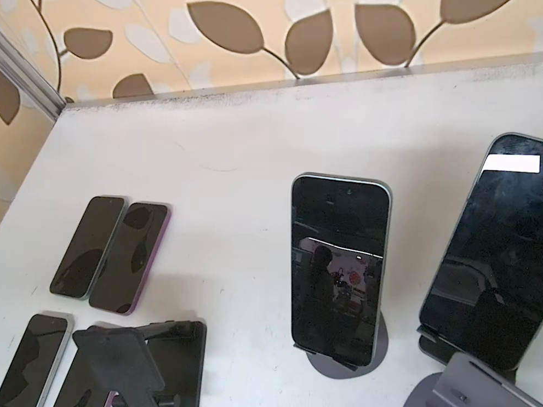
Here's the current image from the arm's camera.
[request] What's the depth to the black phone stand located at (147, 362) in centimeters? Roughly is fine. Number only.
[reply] 32
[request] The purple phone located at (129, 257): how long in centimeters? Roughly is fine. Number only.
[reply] 15
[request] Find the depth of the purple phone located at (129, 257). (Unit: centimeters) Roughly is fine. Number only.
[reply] 50
